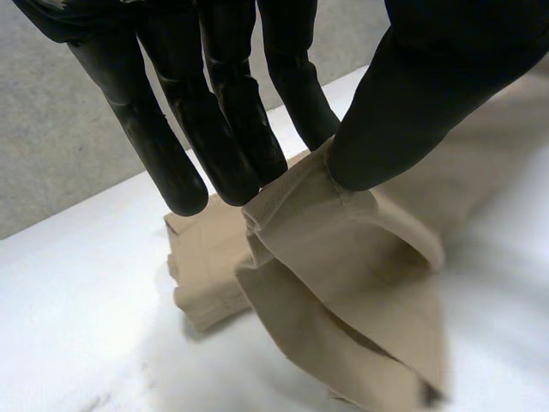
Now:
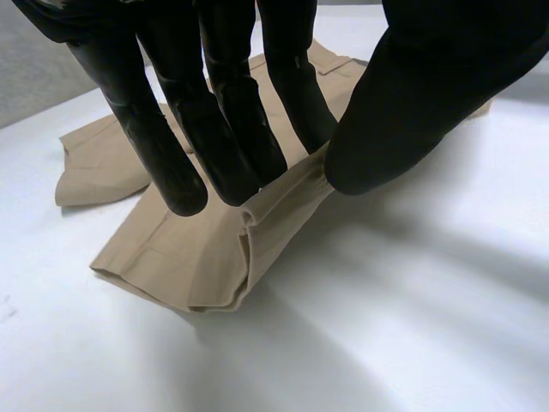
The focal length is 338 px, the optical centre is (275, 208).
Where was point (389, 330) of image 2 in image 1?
out of view
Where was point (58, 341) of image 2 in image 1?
out of view
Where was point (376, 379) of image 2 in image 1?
out of view
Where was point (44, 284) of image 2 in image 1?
[179, 354]
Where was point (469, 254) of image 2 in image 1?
out of view
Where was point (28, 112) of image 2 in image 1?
[135, 171]
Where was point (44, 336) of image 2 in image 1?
out of view
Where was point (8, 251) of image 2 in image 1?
[137, 312]
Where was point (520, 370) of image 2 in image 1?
out of view
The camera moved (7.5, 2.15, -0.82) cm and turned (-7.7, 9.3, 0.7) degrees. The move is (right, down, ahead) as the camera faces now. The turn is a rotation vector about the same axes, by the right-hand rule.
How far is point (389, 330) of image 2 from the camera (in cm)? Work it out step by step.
Match in image 1: out of view, so can't triangulate
Estimated depth ≈ 20.3 cm
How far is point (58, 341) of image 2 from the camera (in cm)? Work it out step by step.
Match in image 1: out of view, so can't triangulate
Estimated depth ≈ 24.6 cm
